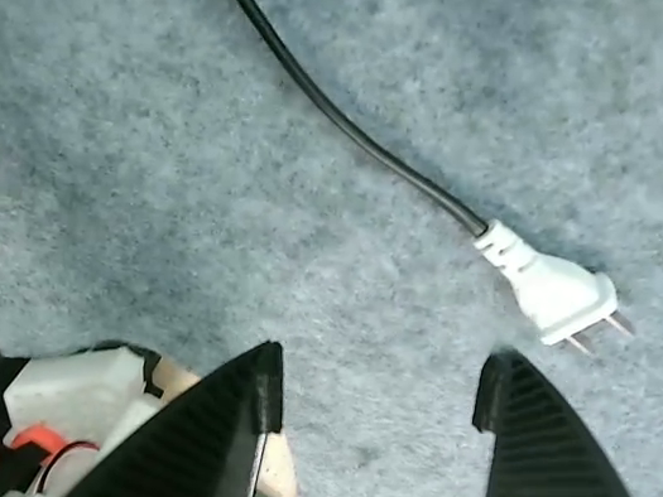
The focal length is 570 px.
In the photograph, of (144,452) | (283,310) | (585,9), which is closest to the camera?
(144,452)

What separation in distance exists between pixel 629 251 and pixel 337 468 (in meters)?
0.148

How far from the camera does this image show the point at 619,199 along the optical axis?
149 millimetres

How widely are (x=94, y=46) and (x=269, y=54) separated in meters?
0.046

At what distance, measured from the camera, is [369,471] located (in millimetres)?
238

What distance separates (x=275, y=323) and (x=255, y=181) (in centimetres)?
5.6

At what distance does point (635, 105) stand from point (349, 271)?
0.089m

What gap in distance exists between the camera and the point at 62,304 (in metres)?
0.207

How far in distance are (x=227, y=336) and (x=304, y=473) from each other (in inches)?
3.28

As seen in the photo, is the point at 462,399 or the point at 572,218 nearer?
the point at 572,218

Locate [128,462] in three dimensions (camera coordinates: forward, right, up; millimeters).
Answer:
(90, -32, -33)

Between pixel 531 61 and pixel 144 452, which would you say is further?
pixel 531 61

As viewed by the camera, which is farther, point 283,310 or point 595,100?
point 283,310

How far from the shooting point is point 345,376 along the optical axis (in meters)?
0.207

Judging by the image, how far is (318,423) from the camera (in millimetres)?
226

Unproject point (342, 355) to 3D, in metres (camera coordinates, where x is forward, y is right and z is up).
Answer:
(0.201, 0.004, -0.038)

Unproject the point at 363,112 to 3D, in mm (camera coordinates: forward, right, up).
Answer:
(147, 8, 35)

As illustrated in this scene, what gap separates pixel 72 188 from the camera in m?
0.177

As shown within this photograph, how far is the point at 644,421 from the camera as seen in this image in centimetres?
19.6

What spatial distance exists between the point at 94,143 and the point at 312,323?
0.287 ft

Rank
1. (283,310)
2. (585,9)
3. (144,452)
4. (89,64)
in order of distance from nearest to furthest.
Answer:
(144,452), (585,9), (89,64), (283,310)

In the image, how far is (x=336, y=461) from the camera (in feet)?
0.783

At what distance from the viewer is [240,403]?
107 mm
